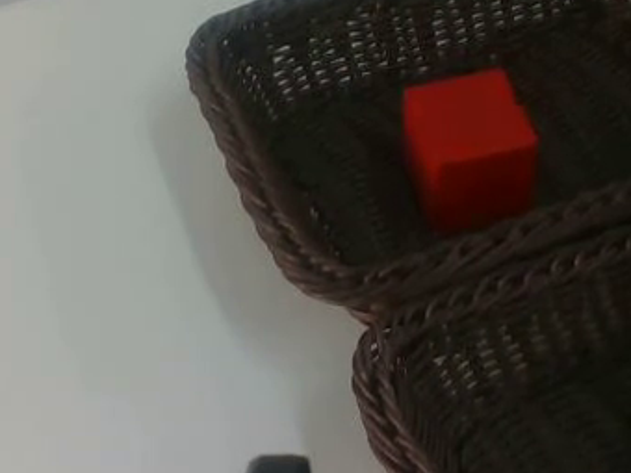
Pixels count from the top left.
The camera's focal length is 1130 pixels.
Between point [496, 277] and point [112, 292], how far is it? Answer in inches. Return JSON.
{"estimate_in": 7.5}

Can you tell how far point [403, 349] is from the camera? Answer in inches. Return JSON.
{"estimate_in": 17.9}

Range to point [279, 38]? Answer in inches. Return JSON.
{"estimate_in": 22.5}

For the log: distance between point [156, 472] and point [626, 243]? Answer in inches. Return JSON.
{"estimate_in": 8.7}

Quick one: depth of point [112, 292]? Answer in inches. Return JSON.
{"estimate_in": 21.7}

